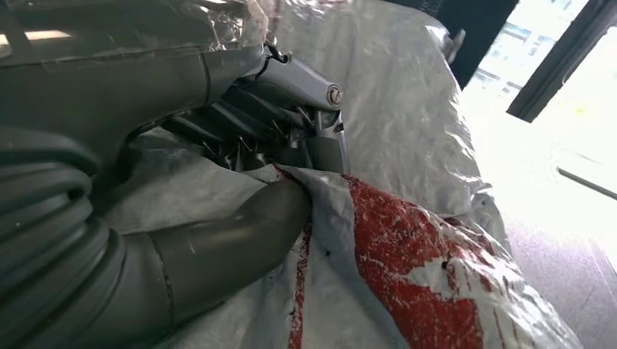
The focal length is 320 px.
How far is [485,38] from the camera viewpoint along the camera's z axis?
0.253m

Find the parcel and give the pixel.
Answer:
(407, 241)
